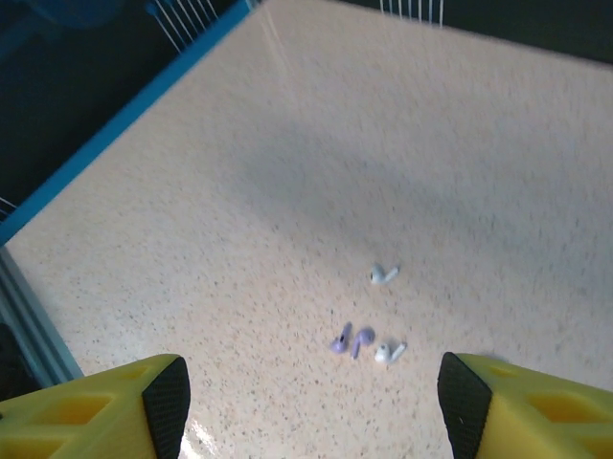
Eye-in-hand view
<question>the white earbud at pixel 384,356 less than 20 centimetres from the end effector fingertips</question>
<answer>no</answer>
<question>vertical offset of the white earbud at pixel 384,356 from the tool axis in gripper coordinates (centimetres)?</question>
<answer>Shift 19.8 centimetres down.</answer>
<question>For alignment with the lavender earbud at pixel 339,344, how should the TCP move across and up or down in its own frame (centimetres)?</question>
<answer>You'd move 3.0 centimetres right and 20.0 centimetres down.</answer>
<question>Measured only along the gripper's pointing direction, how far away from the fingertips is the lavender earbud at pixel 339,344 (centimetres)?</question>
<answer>About 22.5 centimetres.</answer>
